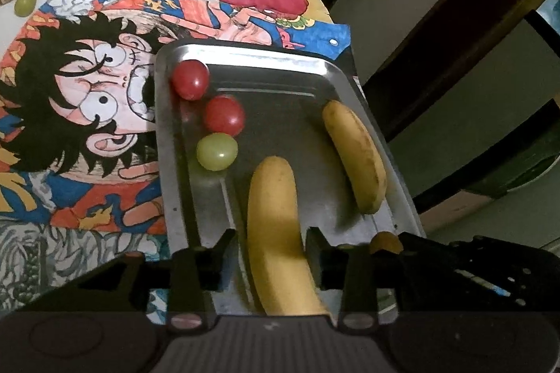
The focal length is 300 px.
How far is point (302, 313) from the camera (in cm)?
14.5
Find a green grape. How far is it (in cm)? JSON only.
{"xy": [217, 150], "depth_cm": 19.0}
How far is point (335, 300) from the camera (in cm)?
18.6
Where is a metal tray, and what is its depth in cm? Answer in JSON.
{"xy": [283, 89], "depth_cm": 27.4}
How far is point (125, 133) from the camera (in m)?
0.186
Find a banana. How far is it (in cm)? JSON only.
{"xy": [356, 148], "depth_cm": 23.7}
